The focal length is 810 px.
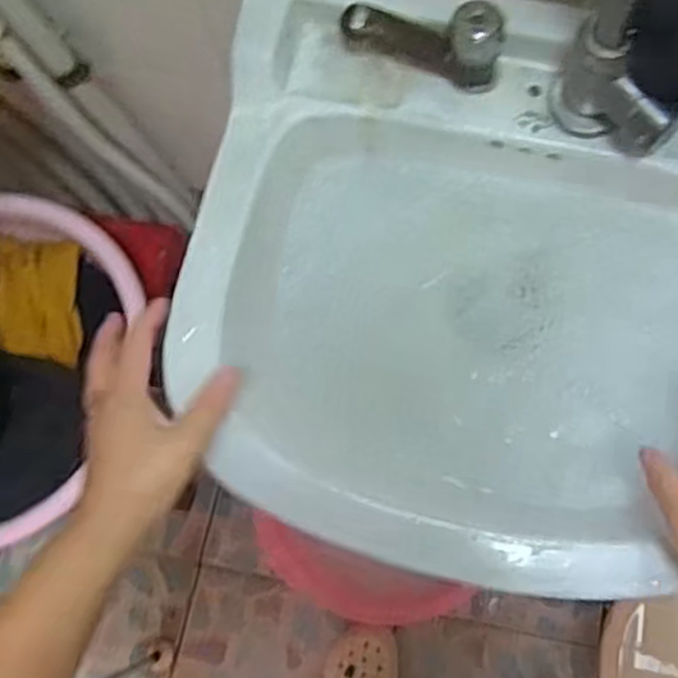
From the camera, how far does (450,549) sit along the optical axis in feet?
1.802

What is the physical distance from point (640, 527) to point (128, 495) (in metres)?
0.319

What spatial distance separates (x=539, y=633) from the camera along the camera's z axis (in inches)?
49.81

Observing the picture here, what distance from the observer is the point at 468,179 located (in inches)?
23.95

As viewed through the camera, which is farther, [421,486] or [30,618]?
[421,486]

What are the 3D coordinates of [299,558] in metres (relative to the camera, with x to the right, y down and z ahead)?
(-0.048, 0.301, 1.198)

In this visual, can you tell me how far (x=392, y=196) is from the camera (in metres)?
0.614

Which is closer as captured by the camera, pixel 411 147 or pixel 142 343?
pixel 142 343

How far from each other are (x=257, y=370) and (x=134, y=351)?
3.58 inches

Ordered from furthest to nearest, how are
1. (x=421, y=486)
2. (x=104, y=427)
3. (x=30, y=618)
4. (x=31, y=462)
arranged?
(x=31, y=462) → (x=421, y=486) → (x=104, y=427) → (x=30, y=618)

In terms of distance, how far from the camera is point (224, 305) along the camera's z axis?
1.855ft

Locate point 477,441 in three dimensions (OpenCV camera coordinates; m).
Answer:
(0.099, 0.071, 0.575)

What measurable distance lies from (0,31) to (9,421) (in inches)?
14.17

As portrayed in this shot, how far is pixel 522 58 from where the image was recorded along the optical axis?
58.7cm

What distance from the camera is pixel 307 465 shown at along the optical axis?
563mm

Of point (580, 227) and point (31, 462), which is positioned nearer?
point (580, 227)

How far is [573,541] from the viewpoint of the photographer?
0.542 m

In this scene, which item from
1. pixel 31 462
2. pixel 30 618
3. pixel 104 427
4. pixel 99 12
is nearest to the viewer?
pixel 30 618

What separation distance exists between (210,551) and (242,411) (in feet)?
2.856

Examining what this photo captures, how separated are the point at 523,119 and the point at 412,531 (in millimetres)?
300

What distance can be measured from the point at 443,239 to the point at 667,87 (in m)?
0.198

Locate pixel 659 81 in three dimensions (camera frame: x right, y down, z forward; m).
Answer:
(0.206, -0.165, 0.486)

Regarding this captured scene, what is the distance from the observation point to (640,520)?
0.533m
